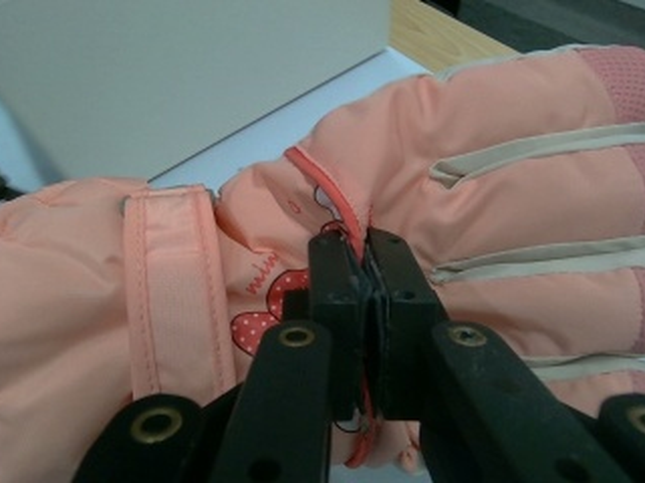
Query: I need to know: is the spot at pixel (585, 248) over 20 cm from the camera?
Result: no
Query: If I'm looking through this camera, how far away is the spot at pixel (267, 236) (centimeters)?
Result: Approximately 11.0 cm.
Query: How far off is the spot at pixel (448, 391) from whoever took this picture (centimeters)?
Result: Depth: 6.4 cm.
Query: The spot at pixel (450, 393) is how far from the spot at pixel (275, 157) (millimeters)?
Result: About 281 mm, straight-line.
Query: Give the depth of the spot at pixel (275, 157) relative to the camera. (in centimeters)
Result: It's about 32.6 cm away.
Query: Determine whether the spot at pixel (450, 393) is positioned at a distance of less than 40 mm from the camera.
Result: no
